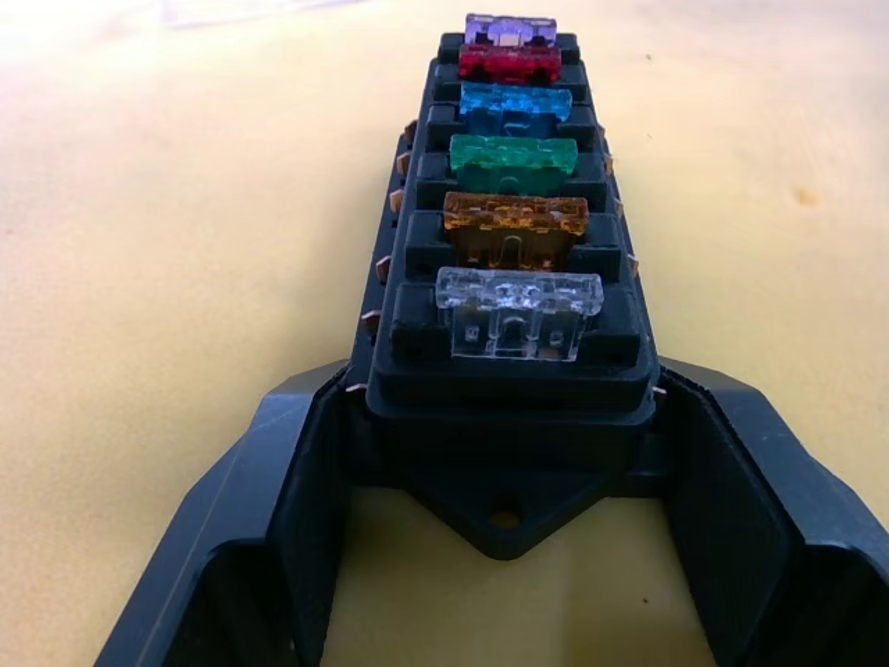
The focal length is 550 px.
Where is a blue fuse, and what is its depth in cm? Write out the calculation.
Location: (495, 110)
Edges: (460, 107), (568, 115)
Size in pixels = √((568 − 460)² + (115 − 107)²) = 108 px
Real size ≈ 2.3 cm
Depth = focal length × real size ÷ size in pixels = 550 × 2.3 ÷ 108 = 11.7 cm
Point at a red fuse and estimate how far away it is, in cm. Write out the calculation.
Location: (535, 66)
Edges: (458, 63), (560, 66)
Size in pixels = √((560 − 458)² + (66 − 63)²) = 102 px
Real size ≈ 2.4 cm
Depth = focal length × real size ÷ size in pixels = 550 × 2.4 ÷ 102 = 12.9 cm
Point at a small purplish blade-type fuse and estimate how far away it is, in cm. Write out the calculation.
Location: (502, 313)
Edges: (439, 311), (593, 318)
Size in pixels = √((593 − 439)² + (318 − 311)²) = 154 px
Real size ≈ 2.1 cm
Depth = focal length × real size ÷ size in pixels = 550 × 2.1 ÷ 154 = 7.5 cm
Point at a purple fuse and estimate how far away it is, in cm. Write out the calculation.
Location: (504, 31)
Edges: (465, 28), (555, 33)
Size in pixels = √((555 − 465)² + (33 − 28)²) = 90 px
Real size ≈ 2.2 cm
Depth = focal length × real size ÷ size in pixels = 550 × 2.2 ÷ 90 = 13.4 cm
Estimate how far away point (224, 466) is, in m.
0.064
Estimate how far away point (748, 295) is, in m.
0.124
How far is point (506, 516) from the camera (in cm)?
8.0
